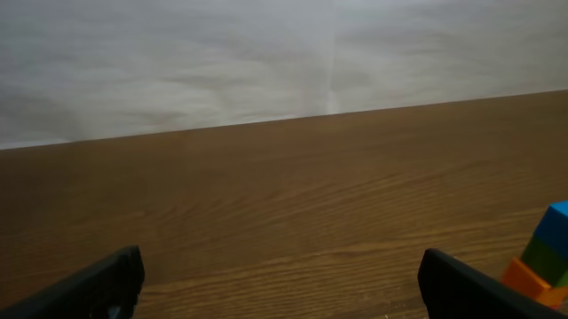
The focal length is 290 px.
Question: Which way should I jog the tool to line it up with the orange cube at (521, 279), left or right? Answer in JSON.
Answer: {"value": "right"}

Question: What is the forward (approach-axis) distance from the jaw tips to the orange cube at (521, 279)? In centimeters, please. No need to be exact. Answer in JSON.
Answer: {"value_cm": 10}

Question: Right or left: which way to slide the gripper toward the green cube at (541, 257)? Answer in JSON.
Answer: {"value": "right"}

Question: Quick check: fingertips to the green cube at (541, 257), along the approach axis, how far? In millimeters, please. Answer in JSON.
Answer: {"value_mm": 100}

